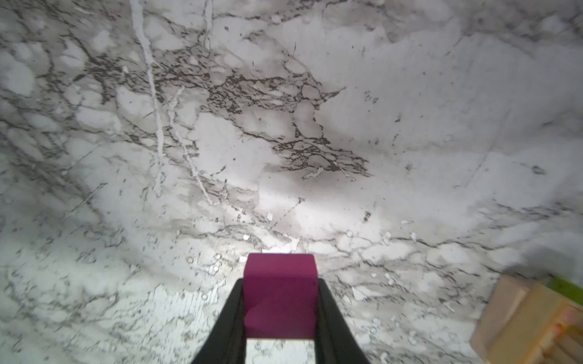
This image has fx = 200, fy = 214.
How far away does the tower at (520, 321) sit from the point where this was shot? Answer in a sentence. -> In camera coordinates, the tower at (520, 321) has a depth of 13.2 cm.
Camera-to-pixel (99, 64) range? Answer in a sentence. -> Pixel (99, 64) is at a depth of 14.1 cm.
What distance is the marble desk at (315, 126) from the camera at? Answer in a sentence. -> Seen from the camera, the marble desk at (315, 126) lies at a depth of 14.0 cm.
i need the depth for the magenta cube at (281, 299)
Answer in a sentence. -> The magenta cube at (281, 299) appears at a camera distance of 8.4 cm.
Please tell me the depth of pixel (331, 150) as seen from the camera. Answer in a sentence. -> The range from the camera to pixel (331, 150) is 14.1 cm.
How far back is pixel (146, 345) relative to pixel (354, 70), as seen by the camera? Answer in a sentence. -> Relative to pixel (354, 70), pixel (146, 345) is further back by 3.7 cm.
